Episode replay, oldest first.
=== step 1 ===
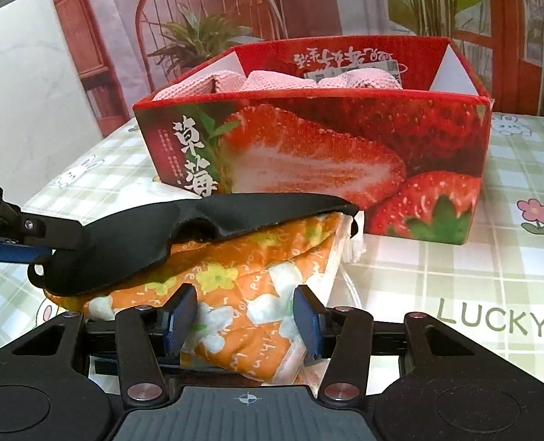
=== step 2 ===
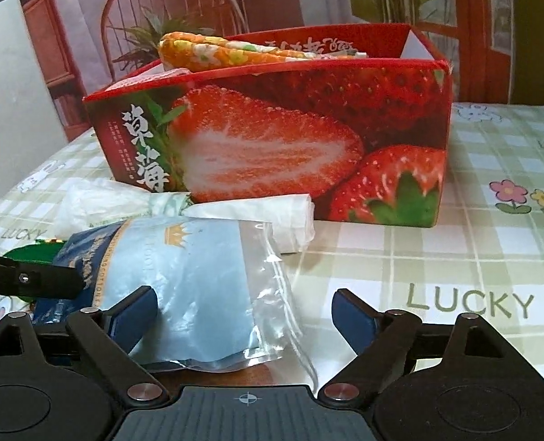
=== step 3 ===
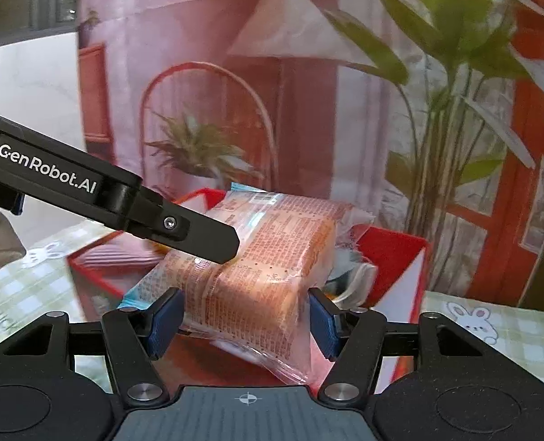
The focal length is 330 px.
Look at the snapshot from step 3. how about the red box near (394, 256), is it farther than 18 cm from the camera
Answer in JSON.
{"answer": true}
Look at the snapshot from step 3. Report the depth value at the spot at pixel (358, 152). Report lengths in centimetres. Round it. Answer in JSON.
{"answer_cm": 55}
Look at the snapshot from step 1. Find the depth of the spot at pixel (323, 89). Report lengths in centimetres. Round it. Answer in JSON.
{"answer_cm": 22}
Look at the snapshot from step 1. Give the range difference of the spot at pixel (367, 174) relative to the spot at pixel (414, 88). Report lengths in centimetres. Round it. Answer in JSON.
{"answer_cm": -14}
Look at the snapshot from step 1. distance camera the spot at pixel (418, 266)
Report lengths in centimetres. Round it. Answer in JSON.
{"answer_cm": 25}
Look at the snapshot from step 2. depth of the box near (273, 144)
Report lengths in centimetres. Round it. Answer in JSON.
{"answer_cm": 25}
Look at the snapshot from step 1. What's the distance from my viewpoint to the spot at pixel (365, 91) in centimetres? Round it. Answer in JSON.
{"answer_cm": 21}
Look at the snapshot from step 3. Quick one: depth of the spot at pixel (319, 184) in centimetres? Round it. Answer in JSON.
{"answer_cm": 61}
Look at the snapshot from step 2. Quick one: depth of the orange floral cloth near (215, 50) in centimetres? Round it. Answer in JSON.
{"answer_cm": 28}
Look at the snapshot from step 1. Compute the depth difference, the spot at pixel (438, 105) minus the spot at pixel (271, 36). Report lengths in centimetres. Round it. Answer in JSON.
{"answer_cm": -43}
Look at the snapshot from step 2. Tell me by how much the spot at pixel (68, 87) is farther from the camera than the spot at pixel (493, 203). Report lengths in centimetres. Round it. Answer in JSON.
{"answer_cm": 60}
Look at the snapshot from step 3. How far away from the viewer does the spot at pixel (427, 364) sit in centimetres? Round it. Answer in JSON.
{"answer_cm": 6}
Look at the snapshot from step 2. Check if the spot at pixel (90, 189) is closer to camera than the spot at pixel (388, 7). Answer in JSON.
{"answer": true}
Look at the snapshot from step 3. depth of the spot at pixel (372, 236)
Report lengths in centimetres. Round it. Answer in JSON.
{"answer_cm": 37}
